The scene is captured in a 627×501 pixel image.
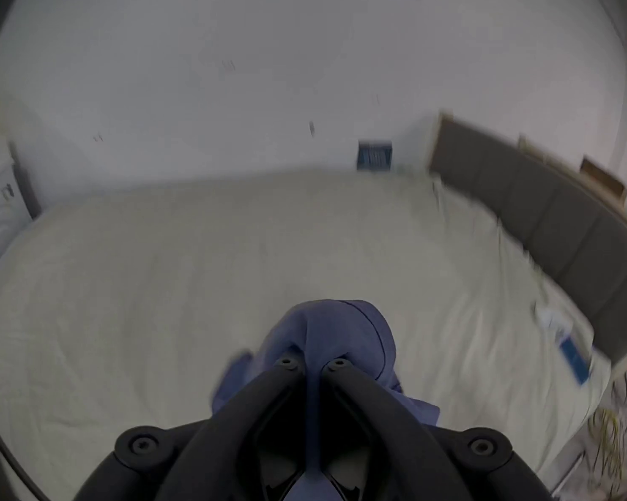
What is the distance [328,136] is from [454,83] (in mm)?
726

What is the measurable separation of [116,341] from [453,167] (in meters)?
1.307

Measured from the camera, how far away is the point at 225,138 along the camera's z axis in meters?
0.896

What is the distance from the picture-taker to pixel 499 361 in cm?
39.1

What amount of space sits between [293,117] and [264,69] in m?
0.239

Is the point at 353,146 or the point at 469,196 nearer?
the point at 469,196

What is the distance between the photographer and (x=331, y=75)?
0.804 meters

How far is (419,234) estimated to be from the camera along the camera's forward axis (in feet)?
2.386

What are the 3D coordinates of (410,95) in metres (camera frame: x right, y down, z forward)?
(0.447, -0.714, 0.894)

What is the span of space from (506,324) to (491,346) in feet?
0.311

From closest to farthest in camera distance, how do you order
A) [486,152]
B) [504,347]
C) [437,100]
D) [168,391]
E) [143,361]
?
[168,391] → [143,361] → [504,347] → [486,152] → [437,100]

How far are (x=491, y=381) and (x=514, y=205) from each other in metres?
0.579

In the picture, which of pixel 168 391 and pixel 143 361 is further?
pixel 143 361

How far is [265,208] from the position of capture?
31.76 inches

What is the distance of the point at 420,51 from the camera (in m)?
0.753

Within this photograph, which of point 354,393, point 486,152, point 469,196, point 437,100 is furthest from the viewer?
point 437,100

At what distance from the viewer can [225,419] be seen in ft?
0.179

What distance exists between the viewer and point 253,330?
1.479 feet

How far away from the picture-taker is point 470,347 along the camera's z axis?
425 millimetres

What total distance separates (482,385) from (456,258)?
38.9 cm

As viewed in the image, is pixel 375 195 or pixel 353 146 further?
pixel 353 146

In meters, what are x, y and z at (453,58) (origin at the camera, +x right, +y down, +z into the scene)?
(0.675, -0.922, 0.772)

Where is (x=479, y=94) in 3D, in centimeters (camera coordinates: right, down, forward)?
(89.4, -83.2, 90.0)
